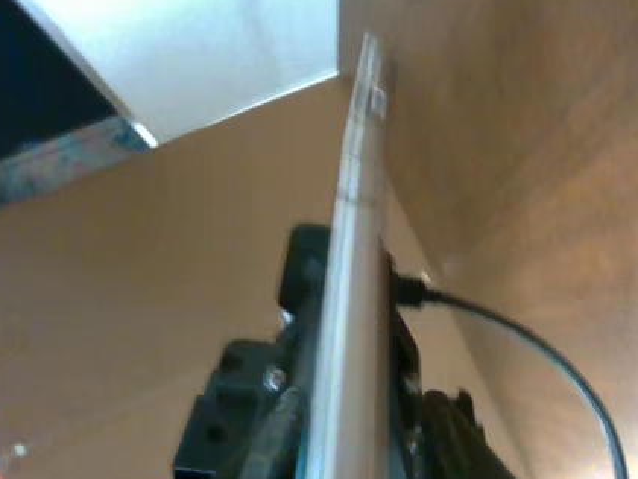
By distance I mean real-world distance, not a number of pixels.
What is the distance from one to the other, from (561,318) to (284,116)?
63.7 cm

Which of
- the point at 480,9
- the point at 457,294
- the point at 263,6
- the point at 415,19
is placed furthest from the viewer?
the point at 457,294

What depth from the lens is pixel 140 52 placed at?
0.700m

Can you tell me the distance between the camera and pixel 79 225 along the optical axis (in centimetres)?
93.5

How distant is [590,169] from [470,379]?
23.36 inches

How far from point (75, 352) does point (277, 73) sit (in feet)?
1.964

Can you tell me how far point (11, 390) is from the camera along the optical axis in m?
0.909

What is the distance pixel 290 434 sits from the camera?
7.5cm

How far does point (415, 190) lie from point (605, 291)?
412 mm

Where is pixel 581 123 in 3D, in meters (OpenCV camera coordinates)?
(0.175, -0.077, 0.310)

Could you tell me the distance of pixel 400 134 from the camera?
712 millimetres

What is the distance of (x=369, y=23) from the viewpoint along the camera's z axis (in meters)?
0.642

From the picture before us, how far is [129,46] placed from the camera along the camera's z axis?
681 millimetres

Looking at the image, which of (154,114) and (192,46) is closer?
(192,46)

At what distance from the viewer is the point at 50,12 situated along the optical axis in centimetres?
58.9

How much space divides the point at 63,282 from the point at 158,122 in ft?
1.092

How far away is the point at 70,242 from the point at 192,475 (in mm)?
862

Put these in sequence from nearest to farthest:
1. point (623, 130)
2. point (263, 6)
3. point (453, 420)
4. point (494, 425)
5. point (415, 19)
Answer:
point (453, 420) → point (623, 130) → point (415, 19) → point (263, 6) → point (494, 425)

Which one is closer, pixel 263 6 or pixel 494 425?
pixel 263 6

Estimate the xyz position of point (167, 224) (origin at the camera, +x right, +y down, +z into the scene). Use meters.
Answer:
(-0.269, -0.028, 0.919)

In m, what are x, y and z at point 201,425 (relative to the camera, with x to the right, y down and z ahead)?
(-0.042, 0.067, 0.184)

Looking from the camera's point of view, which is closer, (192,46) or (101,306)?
(192,46)

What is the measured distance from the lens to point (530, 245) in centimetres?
45.1
